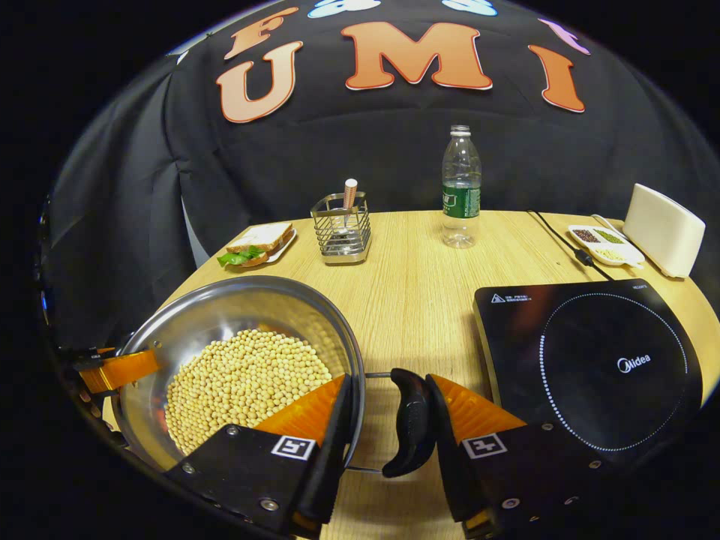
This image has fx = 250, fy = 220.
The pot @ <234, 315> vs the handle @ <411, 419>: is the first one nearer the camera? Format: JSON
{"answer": false}
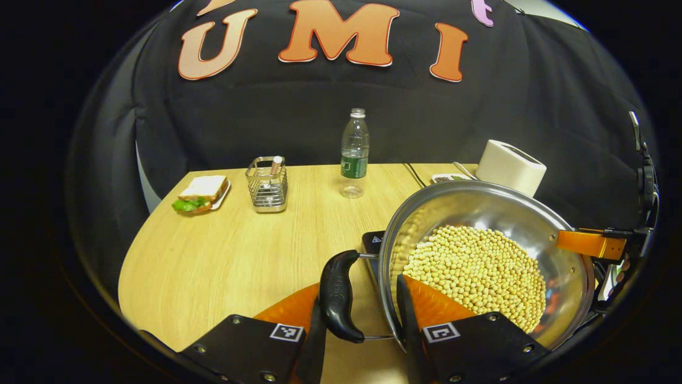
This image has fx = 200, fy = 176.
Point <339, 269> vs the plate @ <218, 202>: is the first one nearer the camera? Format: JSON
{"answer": true}
